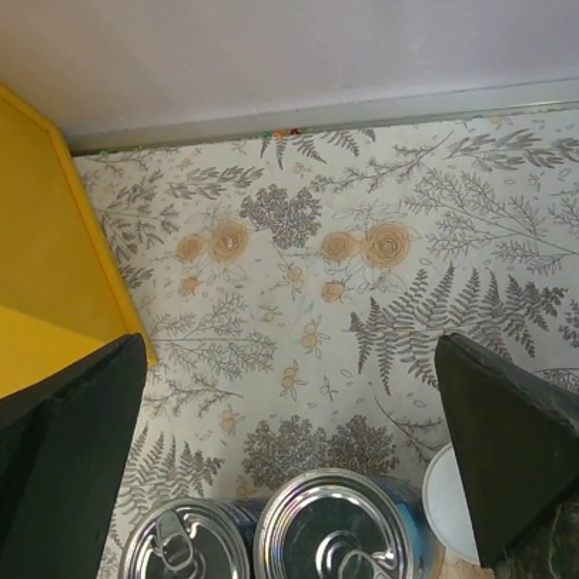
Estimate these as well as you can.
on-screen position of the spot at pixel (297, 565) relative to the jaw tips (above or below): below
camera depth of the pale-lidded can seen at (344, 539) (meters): 0.29
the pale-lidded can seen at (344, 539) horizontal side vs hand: right
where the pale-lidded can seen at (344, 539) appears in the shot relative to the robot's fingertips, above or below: below
